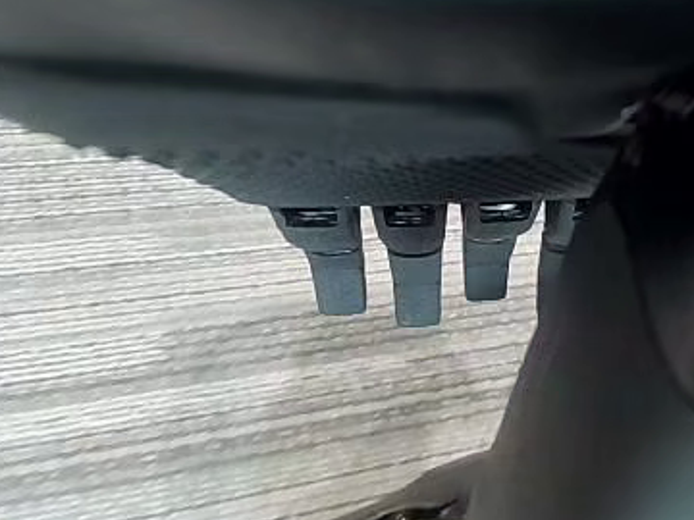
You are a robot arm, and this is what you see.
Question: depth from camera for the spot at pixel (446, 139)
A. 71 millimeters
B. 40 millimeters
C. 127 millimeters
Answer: A

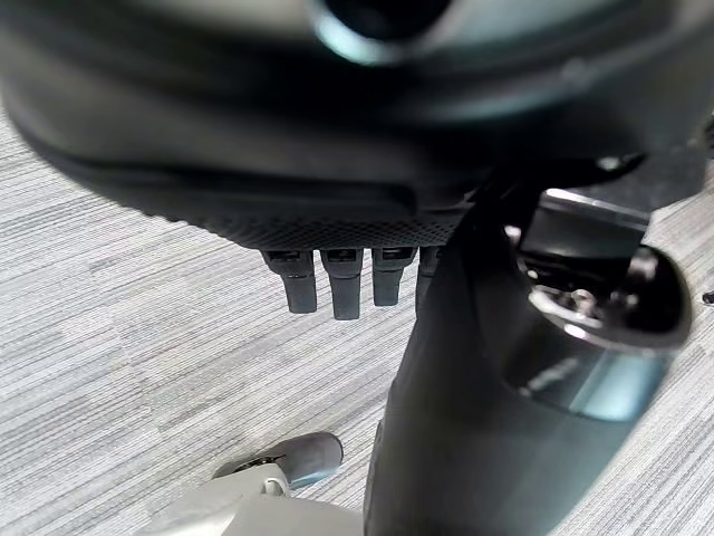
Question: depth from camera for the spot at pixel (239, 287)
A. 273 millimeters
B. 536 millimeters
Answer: B

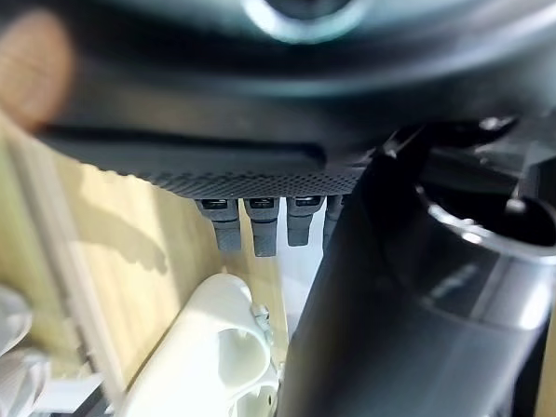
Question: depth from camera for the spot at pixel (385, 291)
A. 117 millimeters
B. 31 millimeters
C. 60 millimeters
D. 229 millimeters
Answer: C

